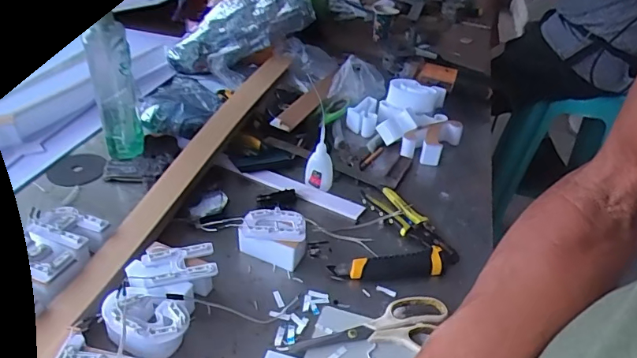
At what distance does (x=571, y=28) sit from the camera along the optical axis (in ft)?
4.183

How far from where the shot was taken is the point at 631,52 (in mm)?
1198

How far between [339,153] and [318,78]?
28.4 cm

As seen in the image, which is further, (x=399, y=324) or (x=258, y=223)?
(x=258, y=223)

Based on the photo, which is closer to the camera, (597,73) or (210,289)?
(210,289)

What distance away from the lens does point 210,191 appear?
27.29 inches

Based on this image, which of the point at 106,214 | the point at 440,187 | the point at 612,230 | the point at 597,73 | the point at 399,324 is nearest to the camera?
the point at 612,230

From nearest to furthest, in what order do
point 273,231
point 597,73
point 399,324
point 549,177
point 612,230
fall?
1. point 612,230
2. point 399,324
3. point 273,231
4. point 597,73
5. point 549,177

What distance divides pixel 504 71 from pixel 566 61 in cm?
18.3

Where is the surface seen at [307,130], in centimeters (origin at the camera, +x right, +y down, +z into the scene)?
(-2.0, -9.2, 87.9)

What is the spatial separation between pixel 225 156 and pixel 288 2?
1.257 feet

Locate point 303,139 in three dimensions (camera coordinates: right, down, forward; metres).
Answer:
(-0.029, -0.074, 0.864)

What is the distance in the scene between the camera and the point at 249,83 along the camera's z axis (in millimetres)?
968

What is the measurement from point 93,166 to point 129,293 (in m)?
0.335

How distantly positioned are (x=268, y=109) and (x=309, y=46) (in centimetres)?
23.1

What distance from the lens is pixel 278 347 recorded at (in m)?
0.513

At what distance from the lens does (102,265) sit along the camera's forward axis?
0.544m

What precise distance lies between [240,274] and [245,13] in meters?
0.601

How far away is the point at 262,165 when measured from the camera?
0.778m

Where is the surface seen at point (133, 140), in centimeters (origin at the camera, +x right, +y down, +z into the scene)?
(-30.0, -6.2, 75.2)

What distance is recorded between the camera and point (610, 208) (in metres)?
0.343

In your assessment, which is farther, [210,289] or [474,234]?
[474,234]

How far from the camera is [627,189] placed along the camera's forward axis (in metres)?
0.326
